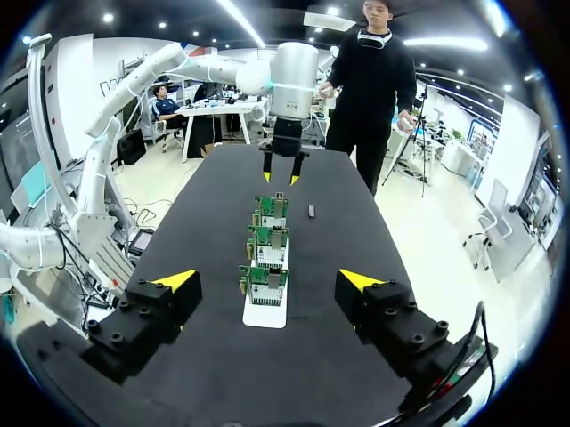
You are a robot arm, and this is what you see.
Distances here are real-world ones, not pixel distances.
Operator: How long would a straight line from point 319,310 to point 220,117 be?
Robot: 306.4 centimeters
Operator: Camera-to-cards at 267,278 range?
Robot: 24.4 centimeters
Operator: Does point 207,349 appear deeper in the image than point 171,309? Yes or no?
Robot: yes
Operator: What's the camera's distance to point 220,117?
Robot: 271.2 centimeters
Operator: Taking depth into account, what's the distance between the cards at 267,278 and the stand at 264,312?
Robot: 12.3 centimeters
